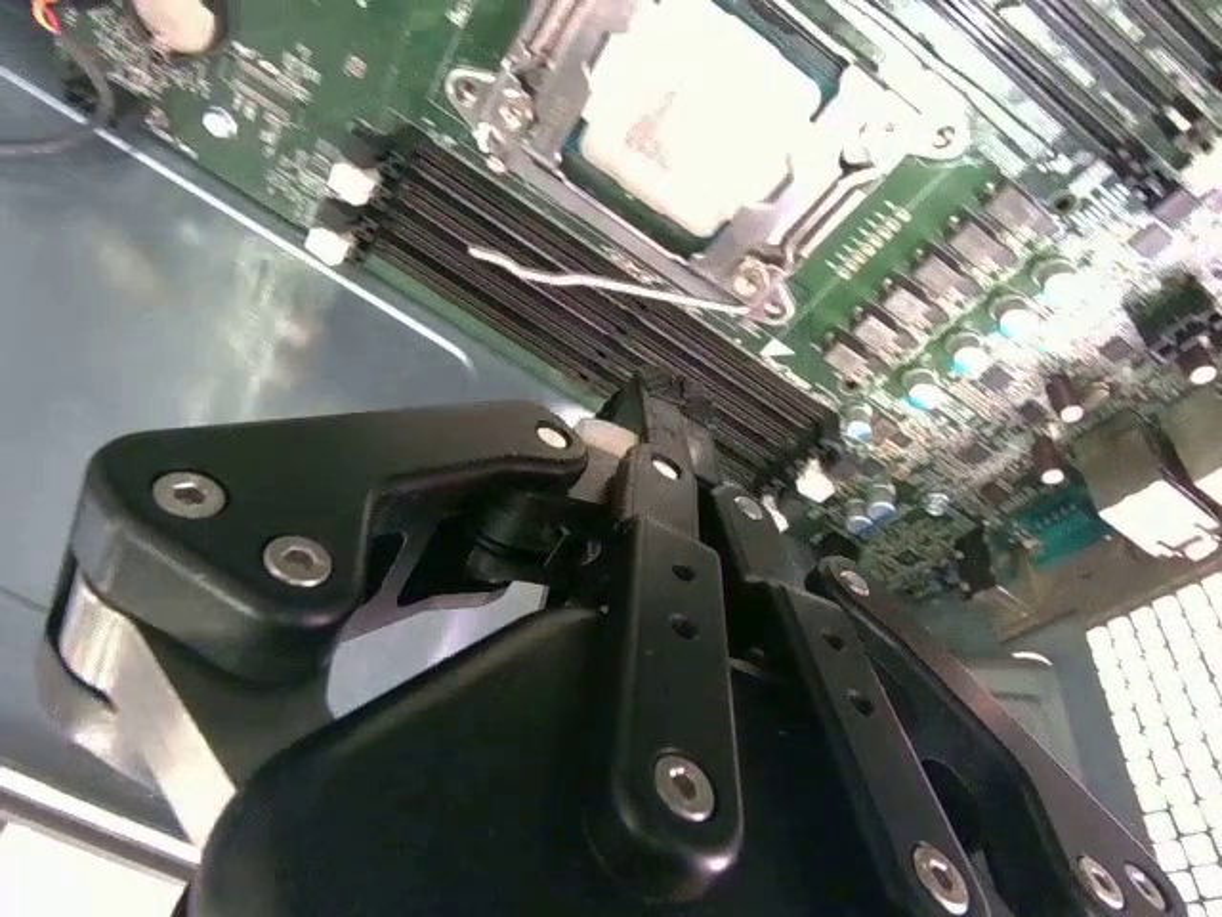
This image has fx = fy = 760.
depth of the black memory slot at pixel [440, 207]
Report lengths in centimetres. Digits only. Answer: 19.7
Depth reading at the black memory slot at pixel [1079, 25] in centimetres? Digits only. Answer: 14.5
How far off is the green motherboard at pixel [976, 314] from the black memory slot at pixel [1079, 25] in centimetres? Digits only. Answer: 6.6
